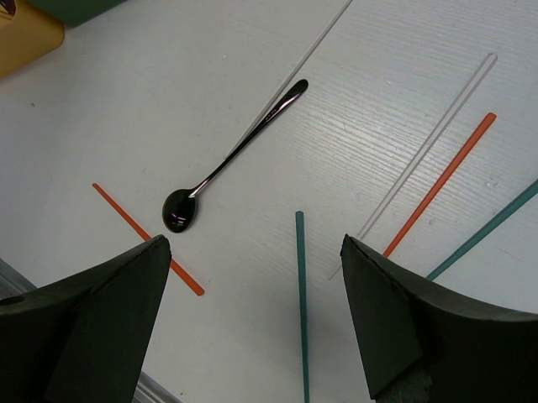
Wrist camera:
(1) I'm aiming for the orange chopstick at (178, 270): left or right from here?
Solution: Left!
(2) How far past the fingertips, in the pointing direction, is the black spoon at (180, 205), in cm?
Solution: Still 13.5 cm.
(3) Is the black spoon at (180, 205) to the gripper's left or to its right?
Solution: Left.
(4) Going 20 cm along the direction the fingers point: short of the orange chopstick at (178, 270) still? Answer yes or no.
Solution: No
